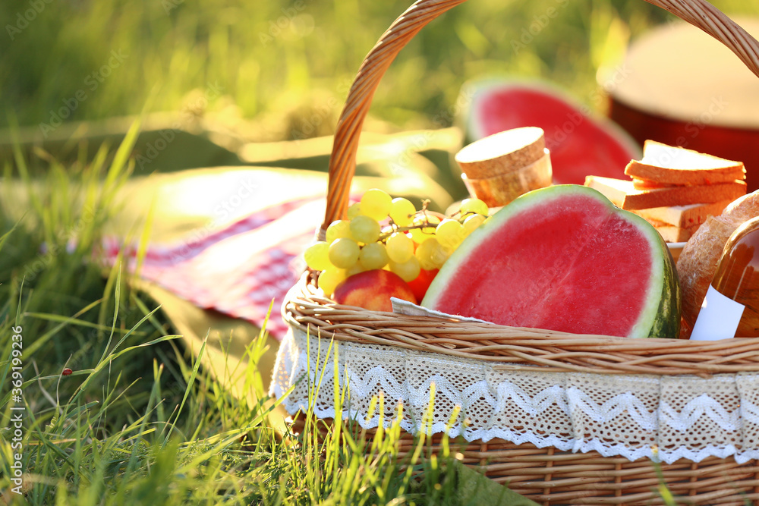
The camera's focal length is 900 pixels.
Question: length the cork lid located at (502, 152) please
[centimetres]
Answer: 8.3

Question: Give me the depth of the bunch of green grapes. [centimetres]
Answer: 77.3

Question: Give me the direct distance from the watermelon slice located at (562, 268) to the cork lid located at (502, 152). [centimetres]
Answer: 14.2

